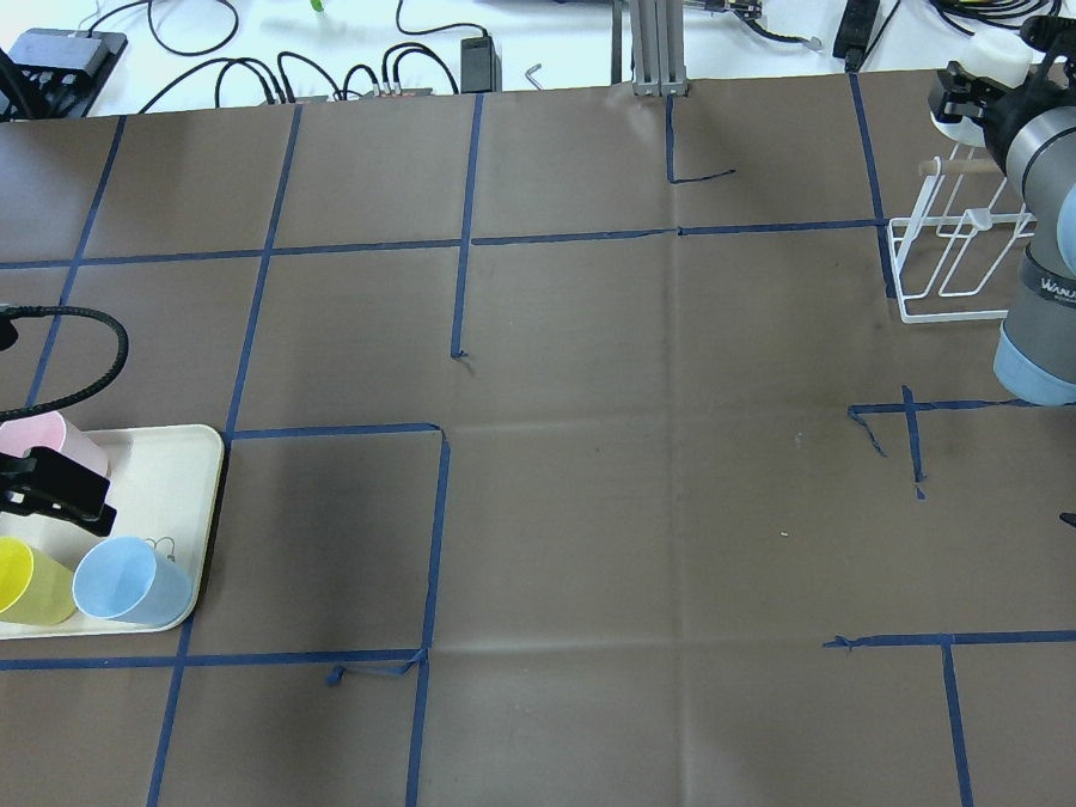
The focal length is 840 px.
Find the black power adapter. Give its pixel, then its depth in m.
(481, 69), 1.193 m
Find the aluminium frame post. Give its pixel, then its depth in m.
(656, 26), 0.975 m
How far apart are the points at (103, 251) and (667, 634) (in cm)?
83.6
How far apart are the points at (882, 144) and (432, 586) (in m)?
0.733
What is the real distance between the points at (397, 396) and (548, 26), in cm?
66.1
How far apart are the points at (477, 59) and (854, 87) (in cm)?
54.4
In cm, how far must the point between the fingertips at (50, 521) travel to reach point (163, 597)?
18.5
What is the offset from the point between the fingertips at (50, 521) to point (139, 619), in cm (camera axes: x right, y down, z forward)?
-4.6, 11.3, 18.0
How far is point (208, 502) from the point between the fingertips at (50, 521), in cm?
25.5
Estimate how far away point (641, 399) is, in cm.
89.5
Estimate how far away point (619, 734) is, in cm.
75.7
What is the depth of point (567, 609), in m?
0.806
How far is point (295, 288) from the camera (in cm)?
98.4
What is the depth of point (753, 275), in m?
0.950
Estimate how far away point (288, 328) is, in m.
0.955
